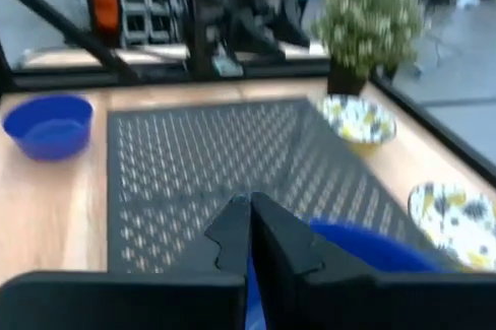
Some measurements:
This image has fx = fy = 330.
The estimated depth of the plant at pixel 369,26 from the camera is 50.5 cm.
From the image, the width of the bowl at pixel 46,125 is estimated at 11.6 cm.
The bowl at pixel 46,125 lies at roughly 50.6 cm from the camera.
